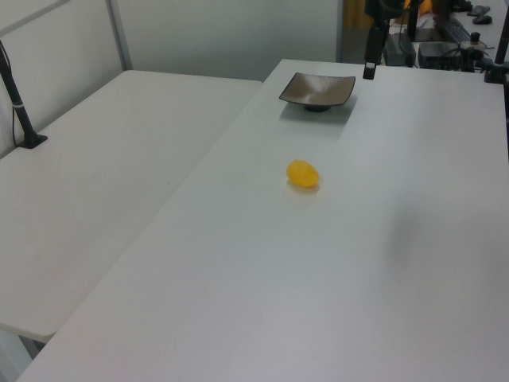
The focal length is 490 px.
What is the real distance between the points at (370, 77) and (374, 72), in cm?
1.3
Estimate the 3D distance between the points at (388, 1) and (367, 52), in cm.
9.5
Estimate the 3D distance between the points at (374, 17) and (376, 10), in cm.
1.2
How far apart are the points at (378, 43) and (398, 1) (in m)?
0.082
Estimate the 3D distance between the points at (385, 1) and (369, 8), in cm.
3.4
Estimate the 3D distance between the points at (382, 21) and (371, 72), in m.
0.094
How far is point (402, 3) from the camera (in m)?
0.910
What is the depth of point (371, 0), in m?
0.913
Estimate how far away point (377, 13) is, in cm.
91.3
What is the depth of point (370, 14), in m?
0.923
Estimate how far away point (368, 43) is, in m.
0.913
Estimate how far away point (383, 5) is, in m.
0.902
